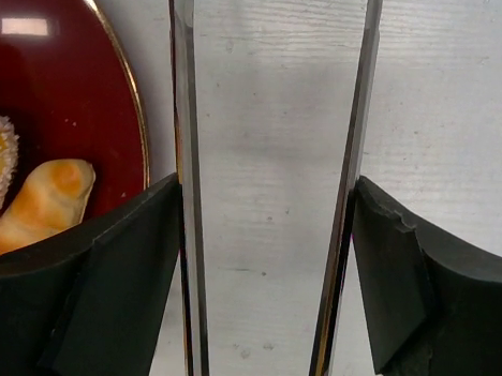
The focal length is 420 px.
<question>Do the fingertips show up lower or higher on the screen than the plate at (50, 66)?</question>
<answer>lower</answer>
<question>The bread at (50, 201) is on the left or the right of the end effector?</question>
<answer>left</answer>
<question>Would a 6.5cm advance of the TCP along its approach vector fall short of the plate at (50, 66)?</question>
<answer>yes</answer>
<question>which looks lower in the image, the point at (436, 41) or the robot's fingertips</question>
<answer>the robot's fingertips</answer>
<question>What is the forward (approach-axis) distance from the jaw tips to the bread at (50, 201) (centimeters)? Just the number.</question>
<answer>2.8</answer>
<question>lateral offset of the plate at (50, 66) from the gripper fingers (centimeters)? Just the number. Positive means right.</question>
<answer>-12.5</answer>
